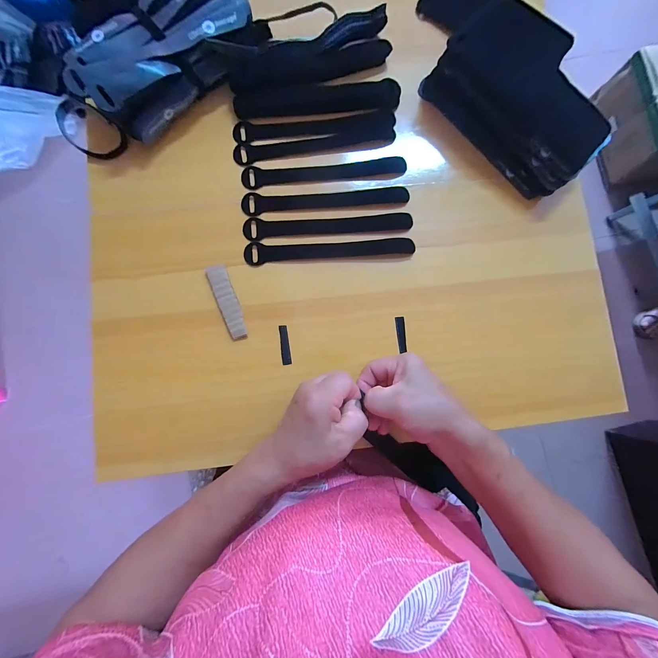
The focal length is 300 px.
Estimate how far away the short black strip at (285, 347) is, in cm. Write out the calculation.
Endpoints: (282, 325), (287, 365)
True size ~ 4.6 cm
Size in pixels = sqrt((287 - 282)**2 + (365 - 325)**2) = 40 px
Depth = focal length * true size / size in pixels = 300 * 4.6 / 40 = 34.5 cm
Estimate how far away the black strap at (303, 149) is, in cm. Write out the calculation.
Endpoints: (232, 157), (395, 136)
True size ~ 20.1 cm
Size in pixels = sqrt((395 - 232)**2 + (157 - 136)**2) = 164 px
Depth = focal length * true size / size in pixels = 300 * 20.1 / 164 = 36.8 cm
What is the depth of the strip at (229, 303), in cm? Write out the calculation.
Endpoints: (213, 266), (242, 339)
True size ~ 8.9 cm
Size in pixels = sqrt((242 - 213)**2 + (339 - 266)**2) = 79 px
Depth = focal length * true size / size in pixels = 300 * 8.9 / 79 = 33.8 cm
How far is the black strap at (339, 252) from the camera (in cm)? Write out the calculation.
Endpoints: (243, 255), (415, 248)
True size ~ 20.6 cm
Size in pixels = sqrt((415 - 243)**2 + (255 - 248)**2) = 172 px
Depth = focal length * true size / size in pixels = 300 * 20.6 / 172 = 35.9 cm
